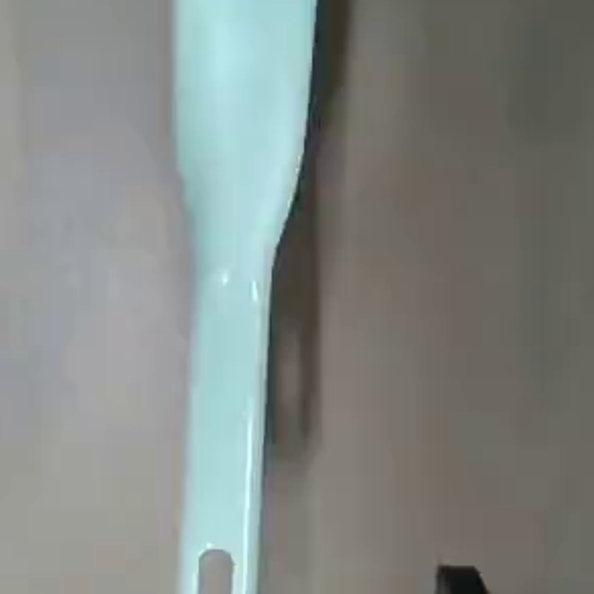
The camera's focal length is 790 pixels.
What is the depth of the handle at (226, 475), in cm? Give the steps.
Real span ≈ 2.2 cm
Opposite edges: (187, 474), (260, 477)
Apparent span = √((260 - 187)² + (477 - 474)²) = 73 px
Distance = focal length · real span / apparent span = 790 · 2.2 / 73 = 23.8 cm
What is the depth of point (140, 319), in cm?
27.9
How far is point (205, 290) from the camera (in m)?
0.224
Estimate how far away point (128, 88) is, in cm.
25.5
